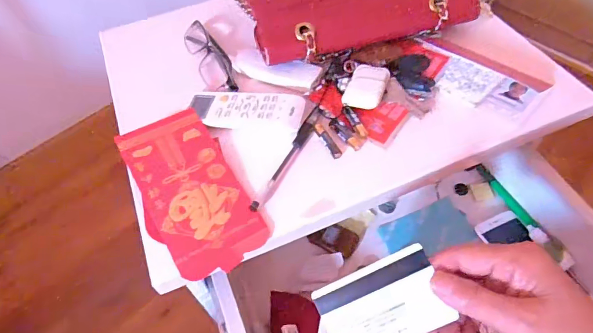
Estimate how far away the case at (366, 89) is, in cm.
43.6
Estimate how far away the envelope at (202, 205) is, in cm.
38.8
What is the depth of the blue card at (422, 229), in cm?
51.8
